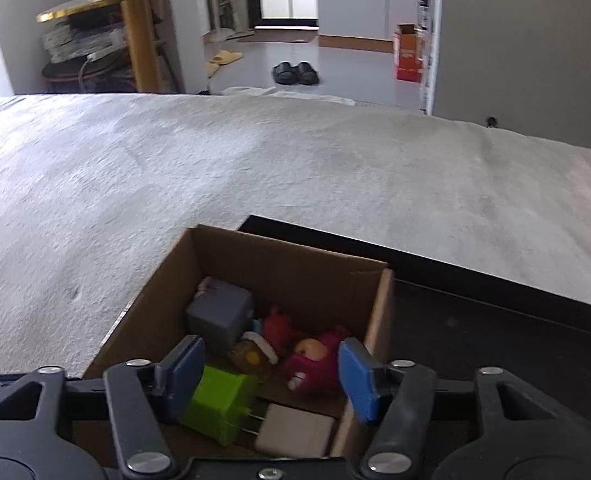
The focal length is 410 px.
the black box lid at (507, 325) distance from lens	339 millimetres
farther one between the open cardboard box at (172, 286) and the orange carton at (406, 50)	The orange carton
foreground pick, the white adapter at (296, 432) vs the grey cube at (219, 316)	The white adapter
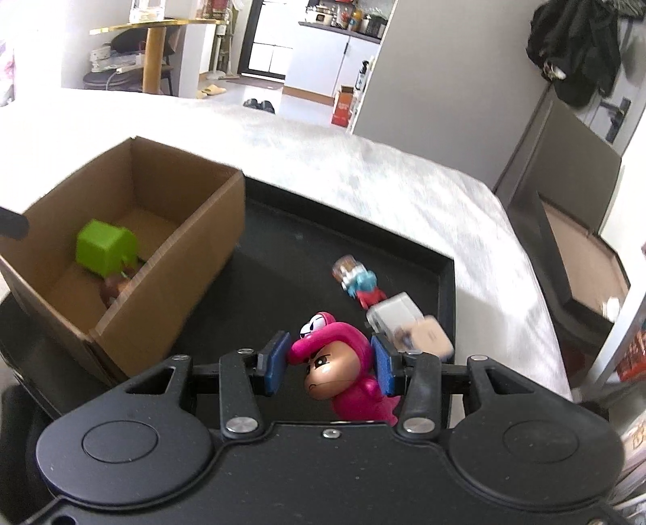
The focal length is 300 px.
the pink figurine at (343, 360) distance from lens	115 millimetres
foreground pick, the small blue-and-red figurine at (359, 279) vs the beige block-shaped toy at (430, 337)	The beige block-shaped toy
